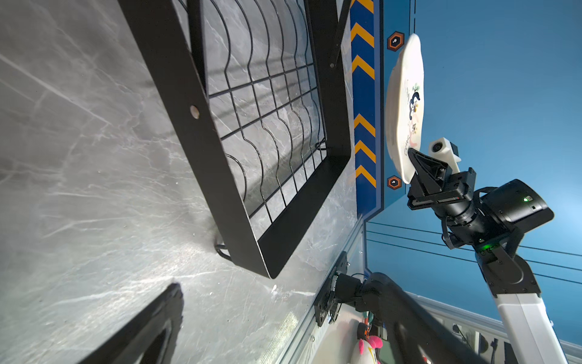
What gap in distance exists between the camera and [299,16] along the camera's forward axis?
34.3cm

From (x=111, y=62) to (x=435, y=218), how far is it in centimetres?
80.7

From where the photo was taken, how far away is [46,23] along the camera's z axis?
0.121 metres

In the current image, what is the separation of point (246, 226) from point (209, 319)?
5.41 inches

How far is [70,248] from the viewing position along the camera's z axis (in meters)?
0.134

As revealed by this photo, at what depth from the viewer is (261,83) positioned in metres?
0.272

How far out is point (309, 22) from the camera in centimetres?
32.3

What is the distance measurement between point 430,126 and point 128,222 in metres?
0.711

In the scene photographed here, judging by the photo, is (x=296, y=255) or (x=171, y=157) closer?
(x=171, y=157)

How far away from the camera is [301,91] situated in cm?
33.3

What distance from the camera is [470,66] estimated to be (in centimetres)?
50.8

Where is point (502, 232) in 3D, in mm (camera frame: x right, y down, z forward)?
(372, 85, 346)

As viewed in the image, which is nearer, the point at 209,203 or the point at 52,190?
the point at 52,190

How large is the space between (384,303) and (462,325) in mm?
885

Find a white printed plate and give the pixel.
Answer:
[405, 103]

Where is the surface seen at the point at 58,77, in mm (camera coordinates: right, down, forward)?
(-139, -59, 126)

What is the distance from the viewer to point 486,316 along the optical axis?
0.641 meters

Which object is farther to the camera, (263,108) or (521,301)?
(521,301)
